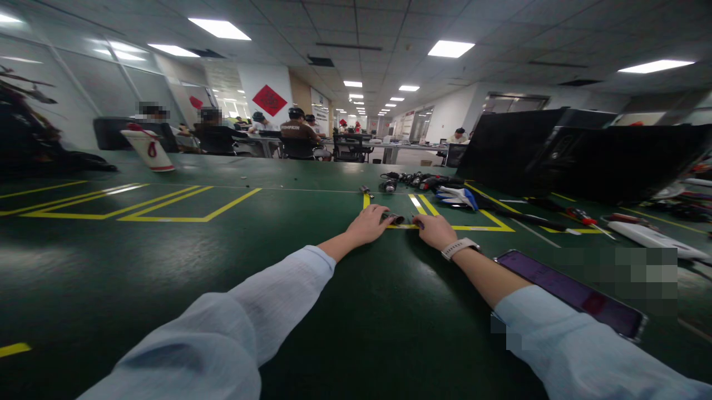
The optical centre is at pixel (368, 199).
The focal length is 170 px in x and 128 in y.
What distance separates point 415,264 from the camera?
311mm

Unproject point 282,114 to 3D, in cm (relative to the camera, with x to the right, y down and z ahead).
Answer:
(-271.3, -356.5, 546.4)

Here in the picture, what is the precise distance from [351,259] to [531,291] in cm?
26.1

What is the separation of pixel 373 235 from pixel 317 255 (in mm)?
121

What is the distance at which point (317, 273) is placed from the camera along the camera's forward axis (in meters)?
0.244

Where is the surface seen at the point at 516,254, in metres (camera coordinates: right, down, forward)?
(0.303, 0.151, 0.355)

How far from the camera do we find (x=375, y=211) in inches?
15.13

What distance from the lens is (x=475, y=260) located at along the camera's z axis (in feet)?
0.918

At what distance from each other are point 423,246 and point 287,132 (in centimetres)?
281.7

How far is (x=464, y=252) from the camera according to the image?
0.976ft

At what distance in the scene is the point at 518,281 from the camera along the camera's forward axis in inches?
9.63

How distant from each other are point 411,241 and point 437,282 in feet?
0.379

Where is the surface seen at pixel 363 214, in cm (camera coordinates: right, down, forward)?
(-1.2, 4.6, 38.9)

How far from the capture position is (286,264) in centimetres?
23.7

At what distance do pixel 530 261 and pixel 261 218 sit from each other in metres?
1.442

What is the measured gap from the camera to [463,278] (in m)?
0.283

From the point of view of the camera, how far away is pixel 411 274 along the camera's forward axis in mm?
292

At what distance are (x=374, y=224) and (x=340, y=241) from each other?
0.271 feet
